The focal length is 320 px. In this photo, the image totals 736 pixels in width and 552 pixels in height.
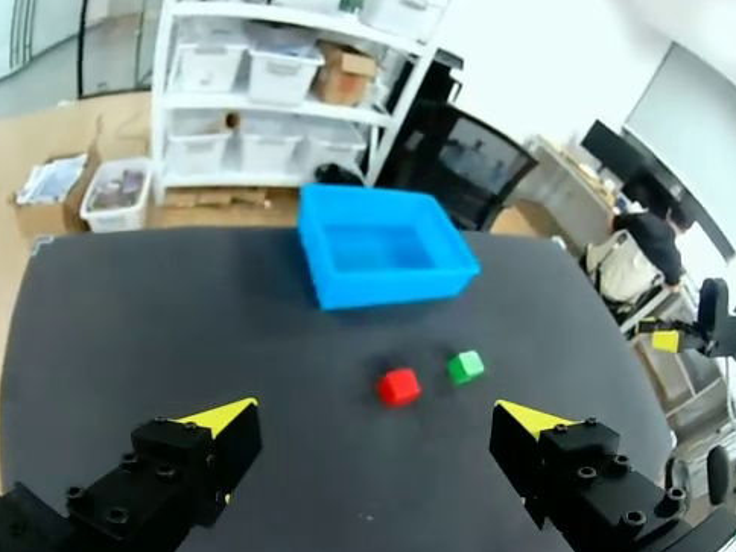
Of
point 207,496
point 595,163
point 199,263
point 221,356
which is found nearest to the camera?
point 207,496

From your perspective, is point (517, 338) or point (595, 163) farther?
point (595, 163)

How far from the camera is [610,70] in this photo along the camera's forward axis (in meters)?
1.875

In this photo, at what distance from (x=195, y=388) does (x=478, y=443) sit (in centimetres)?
32.5

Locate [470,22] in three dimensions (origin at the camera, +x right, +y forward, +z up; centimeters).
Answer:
(64.2, 150.6, 164.3)

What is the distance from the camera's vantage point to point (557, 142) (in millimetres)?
2566

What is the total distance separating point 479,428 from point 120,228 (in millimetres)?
1435

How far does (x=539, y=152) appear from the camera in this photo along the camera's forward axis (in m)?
2.572

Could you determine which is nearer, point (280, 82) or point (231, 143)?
point (280, 82)

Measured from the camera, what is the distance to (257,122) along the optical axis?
1.344m

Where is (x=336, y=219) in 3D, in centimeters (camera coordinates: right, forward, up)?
(-4.8, 48.9, 8.7)

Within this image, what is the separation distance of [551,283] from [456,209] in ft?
2.521

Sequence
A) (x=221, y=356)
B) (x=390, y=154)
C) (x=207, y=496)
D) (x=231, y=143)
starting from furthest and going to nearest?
1. (x=390, y=154)
2. (x=231, y=143)
3. (x=221, y=356)
4. (x=207, y=496)

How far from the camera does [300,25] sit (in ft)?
3.533

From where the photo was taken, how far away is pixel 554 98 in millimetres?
2123

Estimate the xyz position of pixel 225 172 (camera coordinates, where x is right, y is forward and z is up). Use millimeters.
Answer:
(-684, 1383, 501)

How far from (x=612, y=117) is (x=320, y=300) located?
364.5 centimetres

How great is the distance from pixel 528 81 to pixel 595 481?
9.049 feet

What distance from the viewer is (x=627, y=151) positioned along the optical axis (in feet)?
6.858

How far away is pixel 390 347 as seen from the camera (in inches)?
15.26

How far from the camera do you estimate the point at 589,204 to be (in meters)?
2.583

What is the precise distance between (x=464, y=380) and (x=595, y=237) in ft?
10.044
